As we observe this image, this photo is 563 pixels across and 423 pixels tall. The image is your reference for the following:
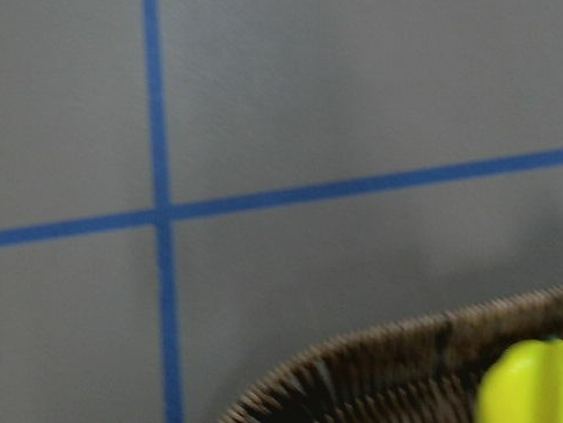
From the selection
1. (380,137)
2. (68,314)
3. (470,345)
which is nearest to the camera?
(470,345)

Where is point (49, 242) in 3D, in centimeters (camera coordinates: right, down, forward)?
(-13.7, 1.9, 31.0)

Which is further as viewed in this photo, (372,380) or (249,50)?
(249,50)

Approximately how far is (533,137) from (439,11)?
3.90 inches

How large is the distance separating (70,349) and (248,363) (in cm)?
10.1

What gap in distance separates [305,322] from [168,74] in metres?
0.17

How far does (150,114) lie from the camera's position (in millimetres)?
328

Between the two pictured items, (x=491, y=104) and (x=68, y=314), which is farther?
(x=491, y=104)

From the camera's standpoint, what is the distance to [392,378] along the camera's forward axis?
0.926ft

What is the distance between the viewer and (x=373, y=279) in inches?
12.15

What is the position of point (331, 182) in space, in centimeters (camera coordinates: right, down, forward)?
(3.0, -1.7, 32.1)

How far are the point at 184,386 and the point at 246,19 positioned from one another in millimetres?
228

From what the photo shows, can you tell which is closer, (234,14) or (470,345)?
(470,345)

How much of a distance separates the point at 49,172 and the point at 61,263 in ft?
0.19

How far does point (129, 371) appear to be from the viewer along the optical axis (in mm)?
295

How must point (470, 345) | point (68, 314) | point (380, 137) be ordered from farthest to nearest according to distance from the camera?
point (380, 137), point (68, 314), point (470, 345)

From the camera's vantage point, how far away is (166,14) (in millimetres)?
343

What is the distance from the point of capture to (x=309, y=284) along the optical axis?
1.008 feet

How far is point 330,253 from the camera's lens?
312mm

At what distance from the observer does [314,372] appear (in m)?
0.27

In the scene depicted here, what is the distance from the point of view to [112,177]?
0.32m

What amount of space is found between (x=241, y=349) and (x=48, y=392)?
11.0 centimetres

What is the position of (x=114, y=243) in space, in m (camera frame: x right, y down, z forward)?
(-0.098, 0.019, 0.310)
